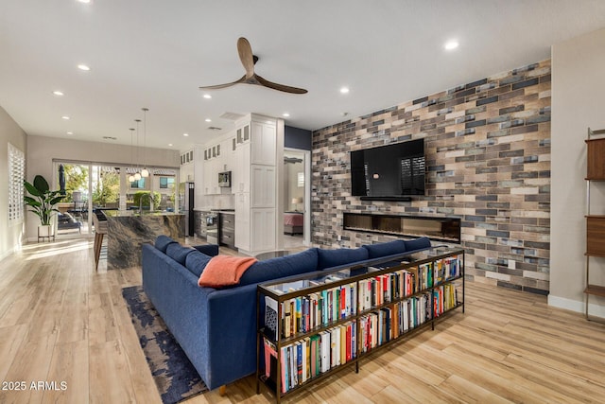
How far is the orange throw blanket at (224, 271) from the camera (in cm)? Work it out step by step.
Opposite edges: (198, 283), (257, 259)
True size ≈ 39.6 cm
Apparent size = √((257 − 198)² + (283 − 259)²) = 64 px
Focal length ≈ 280 px
Distance = focal length × true size / apparent size = 280 × 39.6 / 64 = 173.2 cm
